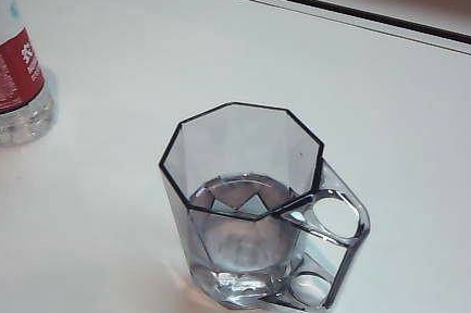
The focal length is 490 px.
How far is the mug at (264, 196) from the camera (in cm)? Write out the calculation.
Real size ≈ 12.6 cm
Edge pixels: (238, 102), (297, 309)
Apparent size = sqrt((297 - 238)^2 + (309 - 102)^2) = 215 px
Depth = focal length * real size / apparent size = 490 * 12.6 / 215 = 28.7 cm
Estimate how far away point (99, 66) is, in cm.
47.8
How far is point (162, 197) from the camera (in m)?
0.362
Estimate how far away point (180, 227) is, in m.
0.256
